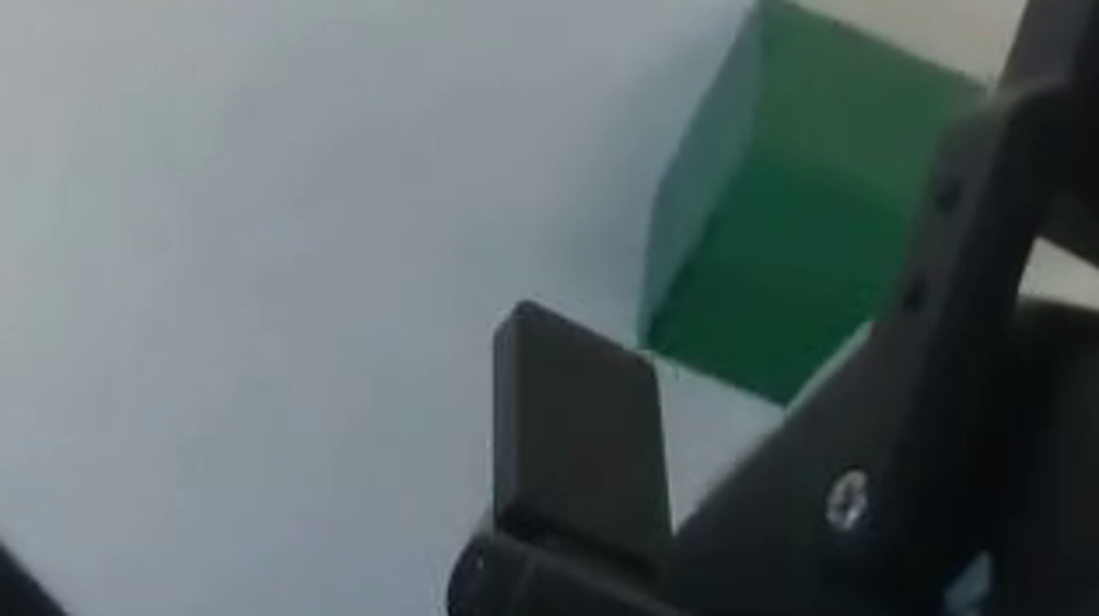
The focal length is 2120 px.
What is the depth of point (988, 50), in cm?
37.9
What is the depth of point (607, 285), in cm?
42.3
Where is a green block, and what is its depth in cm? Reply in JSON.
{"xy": [806, 201], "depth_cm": 34.3}
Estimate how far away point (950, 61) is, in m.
0.381
